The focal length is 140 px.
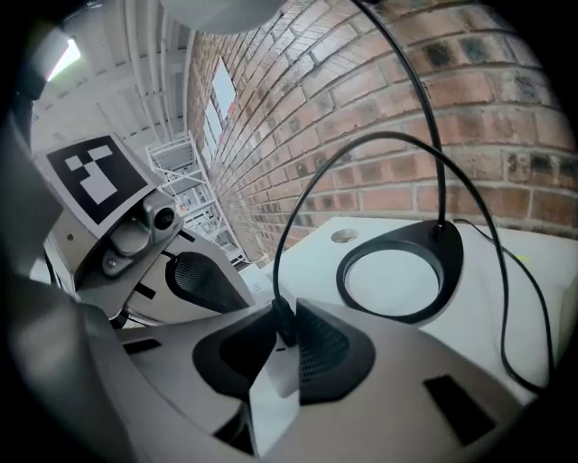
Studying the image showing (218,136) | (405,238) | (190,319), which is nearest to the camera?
(190,319)

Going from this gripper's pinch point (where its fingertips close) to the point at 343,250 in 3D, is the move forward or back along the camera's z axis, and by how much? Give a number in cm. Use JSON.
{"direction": "forward", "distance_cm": 12.0}

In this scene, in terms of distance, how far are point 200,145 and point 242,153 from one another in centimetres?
109.6

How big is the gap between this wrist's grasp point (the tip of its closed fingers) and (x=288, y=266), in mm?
141

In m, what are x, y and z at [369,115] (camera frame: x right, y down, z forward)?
(0.154, -0.216, 0.188)

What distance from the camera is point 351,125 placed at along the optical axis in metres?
0.224

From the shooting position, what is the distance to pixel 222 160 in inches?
34.66

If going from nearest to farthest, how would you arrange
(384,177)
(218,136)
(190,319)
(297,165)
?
(190,319), (384,177), (297,165), (218,136)

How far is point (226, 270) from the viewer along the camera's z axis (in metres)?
0.121

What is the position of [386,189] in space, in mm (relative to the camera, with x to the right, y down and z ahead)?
(202, -83, 239)

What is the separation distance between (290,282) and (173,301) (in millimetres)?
160

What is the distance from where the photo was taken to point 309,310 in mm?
86

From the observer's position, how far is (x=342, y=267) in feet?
0.573

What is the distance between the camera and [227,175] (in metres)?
0.949

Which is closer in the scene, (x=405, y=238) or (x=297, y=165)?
(x=405, y=238)

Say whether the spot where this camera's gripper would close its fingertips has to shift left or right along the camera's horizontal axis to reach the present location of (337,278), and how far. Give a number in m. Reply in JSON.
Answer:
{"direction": "right", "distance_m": 0.070}

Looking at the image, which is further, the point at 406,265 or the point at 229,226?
the point at 229,226

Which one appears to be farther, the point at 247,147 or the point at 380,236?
the point at 247,147

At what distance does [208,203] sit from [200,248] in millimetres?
1752

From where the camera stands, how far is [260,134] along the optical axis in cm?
44.9

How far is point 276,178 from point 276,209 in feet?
0.497

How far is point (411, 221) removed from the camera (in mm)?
216

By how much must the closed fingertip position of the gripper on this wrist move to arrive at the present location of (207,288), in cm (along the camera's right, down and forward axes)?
(-6.8, 0.1, 0.3)

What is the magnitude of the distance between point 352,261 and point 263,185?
0.536 m

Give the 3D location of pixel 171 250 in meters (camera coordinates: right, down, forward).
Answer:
(-0.092, 0.017, 0.087)

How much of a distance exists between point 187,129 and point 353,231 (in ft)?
8.876

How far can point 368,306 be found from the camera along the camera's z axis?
120 millimetres
